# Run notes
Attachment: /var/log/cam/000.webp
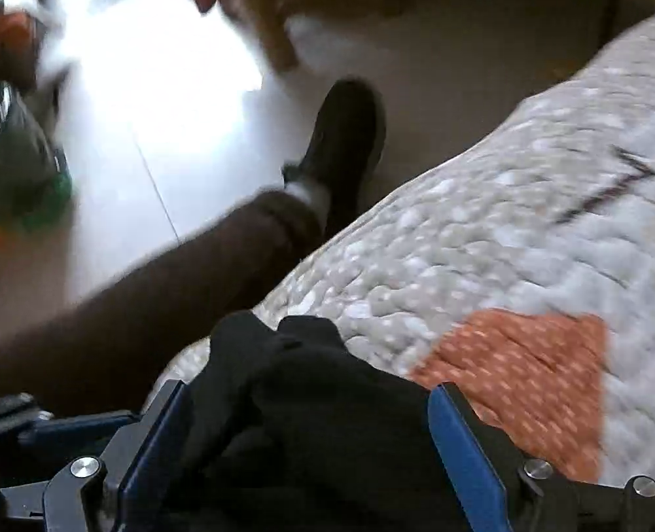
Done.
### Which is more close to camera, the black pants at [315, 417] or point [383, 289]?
black pants at [315, 417]

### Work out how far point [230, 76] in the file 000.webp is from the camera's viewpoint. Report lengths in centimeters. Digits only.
72.6

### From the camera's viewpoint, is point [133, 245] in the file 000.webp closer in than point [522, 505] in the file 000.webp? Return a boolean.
False

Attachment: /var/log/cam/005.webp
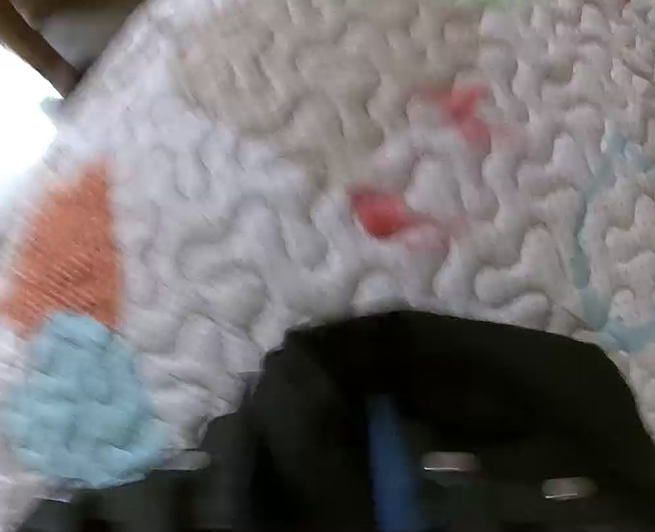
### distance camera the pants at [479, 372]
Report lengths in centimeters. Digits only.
11.7

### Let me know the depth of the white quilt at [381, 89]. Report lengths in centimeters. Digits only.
14.1

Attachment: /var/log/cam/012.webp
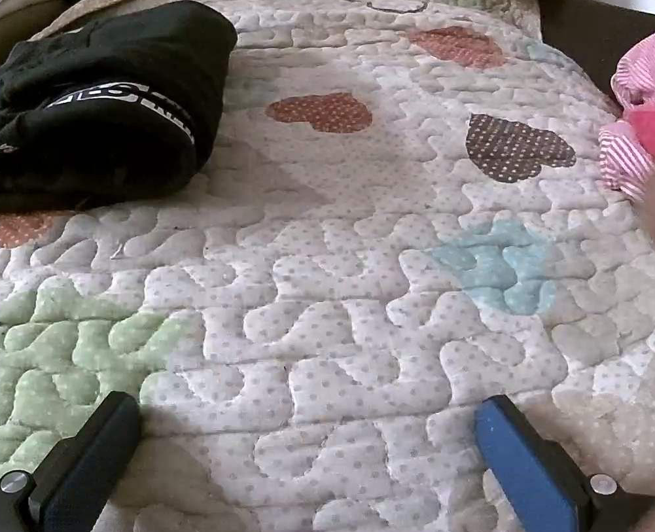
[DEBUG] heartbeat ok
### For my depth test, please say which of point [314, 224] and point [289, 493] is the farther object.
point [314, 224]

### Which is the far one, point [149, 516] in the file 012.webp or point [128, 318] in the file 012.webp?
point [128, 318] in the file 012.webp

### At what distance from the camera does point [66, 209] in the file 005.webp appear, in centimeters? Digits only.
15.4

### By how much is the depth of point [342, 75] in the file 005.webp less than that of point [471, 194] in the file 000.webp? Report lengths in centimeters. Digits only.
2.2

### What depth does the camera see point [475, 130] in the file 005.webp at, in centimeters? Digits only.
13.8

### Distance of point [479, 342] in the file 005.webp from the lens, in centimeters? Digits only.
12.0

